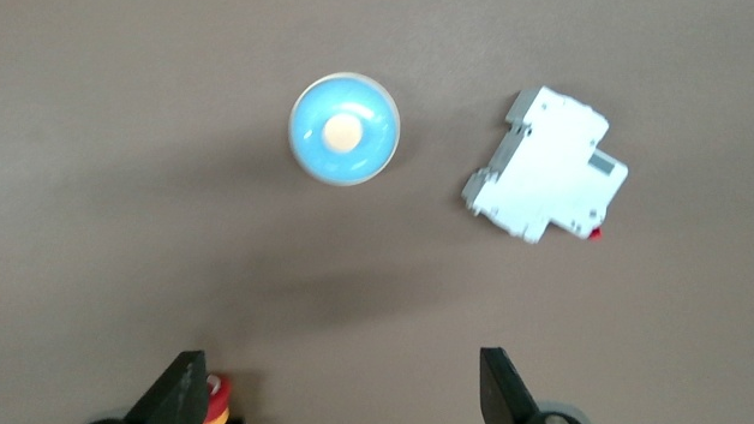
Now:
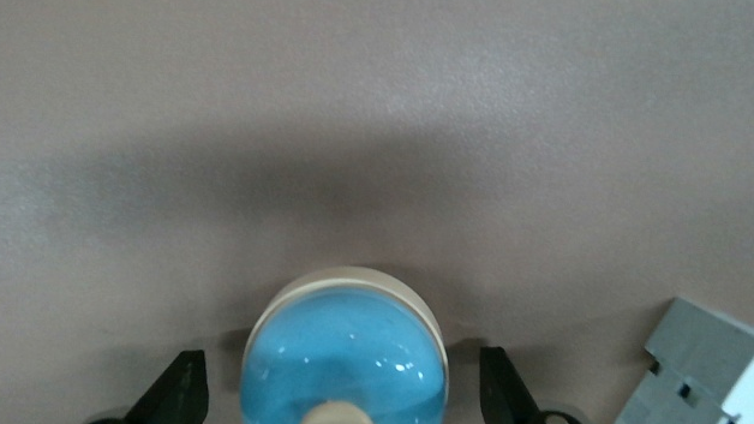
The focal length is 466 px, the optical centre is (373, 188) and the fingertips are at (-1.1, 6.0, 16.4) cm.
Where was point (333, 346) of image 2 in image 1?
[340, 94]
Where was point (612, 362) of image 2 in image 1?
[487, 128]
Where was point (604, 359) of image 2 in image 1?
[482, 127]
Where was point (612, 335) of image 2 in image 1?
[487, 113]
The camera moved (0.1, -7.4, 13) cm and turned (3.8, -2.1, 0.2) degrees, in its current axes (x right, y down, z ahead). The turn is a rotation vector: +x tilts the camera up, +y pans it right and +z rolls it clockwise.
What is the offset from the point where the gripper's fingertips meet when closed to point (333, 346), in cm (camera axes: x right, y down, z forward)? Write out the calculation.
Match in image 1: (340, 94)
Lens distortion: small
With the camera's turn undone = (340, 94) rotated by (-3.8, 2.1, -0.2) degrees = (357, 126)
Parallax in y = 126 - 346 = -220 px
Pixels from centre = 126 - 188 = -62 px
Depth = (focal length * move down - pixels from centre * move ahead) / parallax = (466 * (-7.4) - (-62) * 13) / (-220) = (-3448.4 - (-806)) / (-220) = -2642.4 / (-220) = 12.0 cm
Right of the camera = (x - centre x) * depth / focal length = (333 - 373) * 12.0 / 466 = -1.0 cm
Down from the camera = (y - centre y) * depth / focal length = (346 - 188) * 12.0 / 466 = 4.1 cm
Offset = (right, down, depth) - fingertips = (-1.0, 4.1, 12.0) - (-1.1, 6.0, 16.4) = (0.1, -1.9, -4.4) cm
Between the fingers? no
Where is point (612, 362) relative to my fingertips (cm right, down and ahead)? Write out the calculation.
Match in image 1: (487, 128)
Lens distortion: small
With the camera's turn undone = (487, 128) rotated by (-3.8, 2.1, -0.2) degrees = (504, 158)
Parallax in y = 158 - 362 = -204 px
Pixels from centre = 158 - 188 = -30 px
Depth = (focal length * move down - pixels from centre * move ahead) / parallax = (466 * (-7.4) - (-30) * 13) / (-204) = (-3448.4 - (-390)) / (-204) = -3058.4 / (-204) = 15.0 cm
Right of the camera = (x - centre x) * depth / focal length = (612 - 373) * 15.0 / 466 = 7.7 cm
Down from the camera = (y - centre y) * depth / focal length = (362 - 188) * 15.0 / 466 = 5.6 cm
Offset = (right, down, depth) - fingertips = (7.7, 5.6, 15.0) - (-1.1, 6.0, 16.4) = (8.8, -0.4, -1.4) cm
Between the fingers? no
